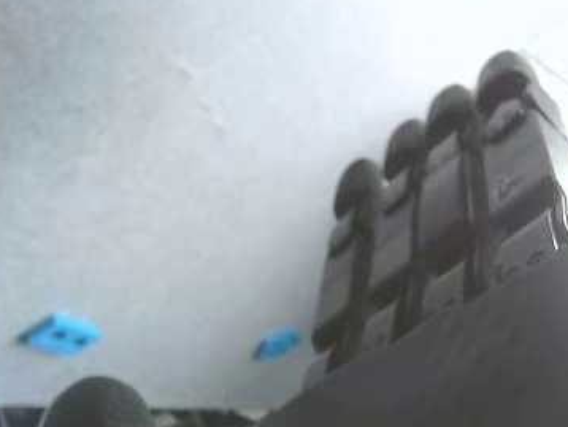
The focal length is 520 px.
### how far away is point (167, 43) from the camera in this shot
0.247 meters

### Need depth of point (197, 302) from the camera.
0.430 meters

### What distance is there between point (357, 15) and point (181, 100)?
0.101 meters

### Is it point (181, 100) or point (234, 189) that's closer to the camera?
point (181, 100)

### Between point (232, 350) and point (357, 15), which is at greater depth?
point (232, 350)

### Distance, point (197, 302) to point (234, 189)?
0.128 meters

